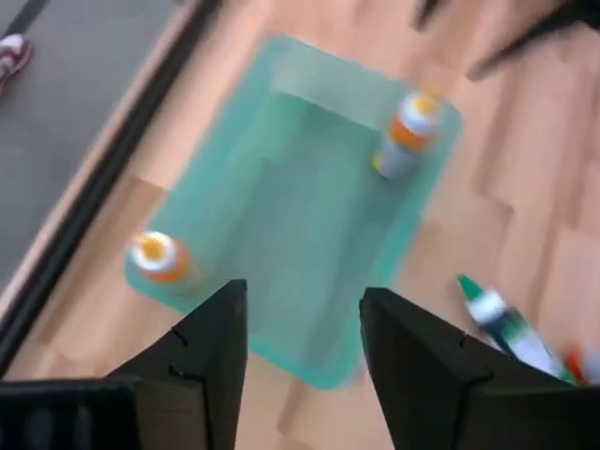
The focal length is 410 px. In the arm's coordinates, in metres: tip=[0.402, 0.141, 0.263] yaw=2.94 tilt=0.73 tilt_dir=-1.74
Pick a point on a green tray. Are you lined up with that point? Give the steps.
Green tray: pixel (289, 219)
Going straight down, the gripper lands at: (293, 362)
Offset right in the picture: about -0.002 m
Offset up in the picture: about 0.126 m
Picture right, in the arm's axes = (cos(yaw), sin(yaw)) = (cos(2.94), sin(2.94)) = (-0.980, 0.200)
Picture up, in the arm's axes = (-sin(yaw), cos(yaw)) = (-0.200, -0.980)
Move = offset right * picture right + offset up * picture up = -0.002 * (-0.980, 0.200) + 0.126 * (-0.200, -0.980) = (-0.023, -0.124) m
Goal = tip + move = (0.402, 0.141) + (-0.023, -0.124) = (0.379, 0.017) m
Length of the move = sqrt((-0.023)^2 + (-0.124)^2) = 0.126 m
Lined up (within 0.02 m)? 0.126 >= 0.02, so no
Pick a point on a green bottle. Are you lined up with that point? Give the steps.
Green bottle: pixel (514, 339)
Going straight down, the gripper lands at: (293, 362)
Offset right in the picture: about 0.172 m
Offset up in the picture: about 0.014 m
Picture right, in the arm's axes = (cos(yaw), sin(yaw)) = (cos(2.94), sin(2.94)) = (-0.980, 0.200)
Picture up, in the arm's axes = (-sin(yaw), cos(yaw)) = (-0.200, -0.980)
Move = offset right * picture right + offset up * picture up = 0.172 * (-0.980, 0.200) + 0.014 * (-0.200, -0.980) = (-0.171, 0.021) m
Goal = tip + move = (0.402, 0.141) + (-0.171, 0.021) = (0.231, 0.162) m
Length of the move = sqrt((-0.171)^2 + 0.021^2) = 0.172 m
Lined up (within 0.02 m)? 0.172 >= 0.02, so no
